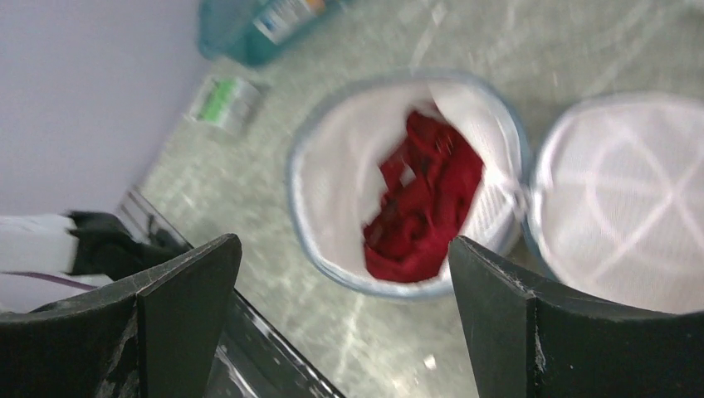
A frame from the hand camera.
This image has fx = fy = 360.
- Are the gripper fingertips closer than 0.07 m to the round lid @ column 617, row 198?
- nope
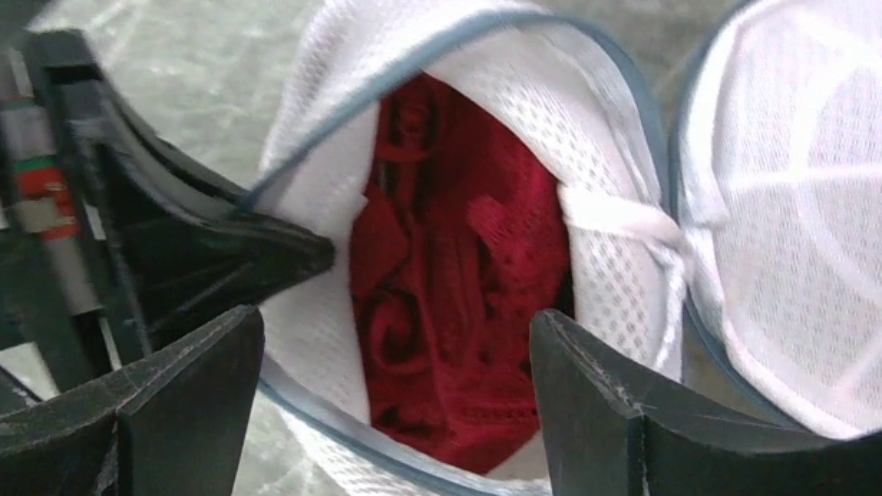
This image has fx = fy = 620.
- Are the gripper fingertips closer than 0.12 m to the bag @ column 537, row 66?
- yep
